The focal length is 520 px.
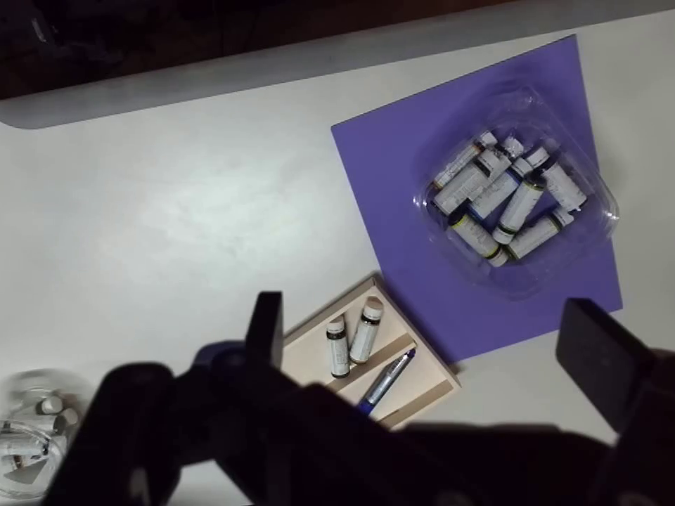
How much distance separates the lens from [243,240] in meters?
0.59

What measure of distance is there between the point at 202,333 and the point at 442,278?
0.986 ft

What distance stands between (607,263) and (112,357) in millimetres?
612

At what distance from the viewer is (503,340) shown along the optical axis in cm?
64.7

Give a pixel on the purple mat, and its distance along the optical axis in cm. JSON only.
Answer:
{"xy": [396, 190], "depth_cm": 57.5}

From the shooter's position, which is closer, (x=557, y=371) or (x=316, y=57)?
(x=316, y=57)

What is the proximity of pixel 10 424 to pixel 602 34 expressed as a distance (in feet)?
2.60

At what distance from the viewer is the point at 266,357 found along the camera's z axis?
4.82 inches

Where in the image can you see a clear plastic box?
[612,211]

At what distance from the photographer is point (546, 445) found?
0.09 metres

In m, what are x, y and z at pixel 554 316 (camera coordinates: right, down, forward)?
(0.265, 0.078, 0.637)

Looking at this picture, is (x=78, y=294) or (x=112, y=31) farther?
(x=112, y=31)

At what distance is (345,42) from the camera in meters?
0.55

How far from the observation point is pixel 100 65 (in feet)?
4.28

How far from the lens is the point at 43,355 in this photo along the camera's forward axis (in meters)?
0.64

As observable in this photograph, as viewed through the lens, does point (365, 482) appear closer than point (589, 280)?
Yes

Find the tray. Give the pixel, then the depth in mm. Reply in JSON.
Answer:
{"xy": [425, 374], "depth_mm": 657}

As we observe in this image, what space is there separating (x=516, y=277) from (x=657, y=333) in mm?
206

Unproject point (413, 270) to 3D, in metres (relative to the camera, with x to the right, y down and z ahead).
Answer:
(0.089, 0.020, 0.608)

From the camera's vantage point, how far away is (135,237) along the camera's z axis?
1.927ft
